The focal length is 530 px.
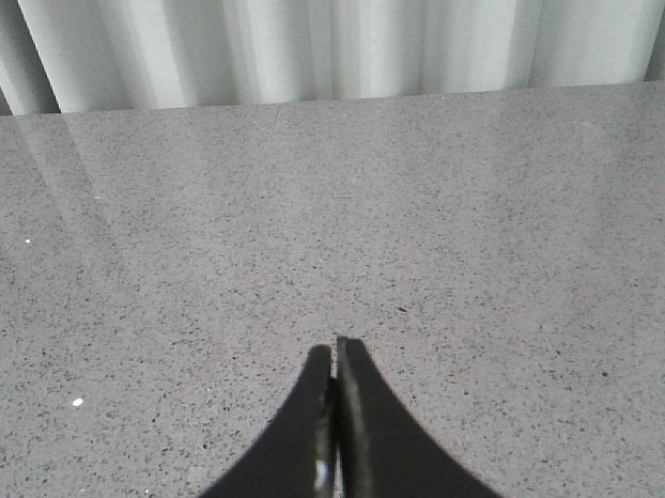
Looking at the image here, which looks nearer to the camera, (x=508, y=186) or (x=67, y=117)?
(x=508, y=186)

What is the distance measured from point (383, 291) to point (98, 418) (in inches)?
7.82

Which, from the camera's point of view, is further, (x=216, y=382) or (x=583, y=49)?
(x=583, y=49)

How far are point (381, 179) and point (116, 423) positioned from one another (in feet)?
1.00

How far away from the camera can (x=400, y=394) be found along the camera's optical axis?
31.3 cm

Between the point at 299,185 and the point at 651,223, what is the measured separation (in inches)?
11.65

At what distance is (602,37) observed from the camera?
0.61 meters

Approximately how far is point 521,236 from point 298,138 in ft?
0.87

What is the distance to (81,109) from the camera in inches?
26.23

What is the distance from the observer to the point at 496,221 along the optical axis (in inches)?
17.16

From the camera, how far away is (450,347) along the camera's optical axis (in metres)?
0.34

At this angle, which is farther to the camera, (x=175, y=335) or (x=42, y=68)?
(x=42, y=68)

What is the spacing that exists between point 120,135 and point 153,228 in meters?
0.20

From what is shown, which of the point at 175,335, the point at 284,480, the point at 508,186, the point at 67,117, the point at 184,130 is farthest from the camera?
the point at 67,117

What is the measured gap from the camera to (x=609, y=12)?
591 millimetres

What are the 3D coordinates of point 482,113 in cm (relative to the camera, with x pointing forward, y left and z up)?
(59.0, -16.8, 15.2)

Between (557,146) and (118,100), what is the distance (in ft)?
1.75

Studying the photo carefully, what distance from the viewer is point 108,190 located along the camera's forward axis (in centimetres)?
50.7

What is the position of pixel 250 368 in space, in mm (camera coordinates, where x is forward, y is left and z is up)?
(333, 52, -75)

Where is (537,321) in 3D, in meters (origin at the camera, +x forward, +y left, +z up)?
(0.351, -0.135, -0.047)

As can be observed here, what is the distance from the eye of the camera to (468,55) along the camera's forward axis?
627 millimetres

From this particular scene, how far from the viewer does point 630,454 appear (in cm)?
27.8

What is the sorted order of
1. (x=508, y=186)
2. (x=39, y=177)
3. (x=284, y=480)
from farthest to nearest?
(x=39, y=177), (x=508, y=186), (x=284, y=480)
